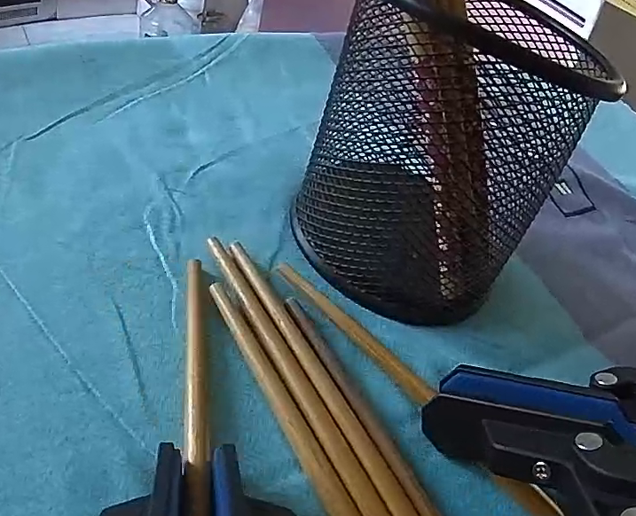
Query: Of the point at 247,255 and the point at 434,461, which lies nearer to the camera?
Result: The point at 434,461
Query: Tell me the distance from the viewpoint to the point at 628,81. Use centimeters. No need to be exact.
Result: 72 cm
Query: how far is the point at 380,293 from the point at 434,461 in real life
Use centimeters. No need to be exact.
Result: 5 cm
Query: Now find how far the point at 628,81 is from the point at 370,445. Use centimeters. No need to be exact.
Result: 83 cm
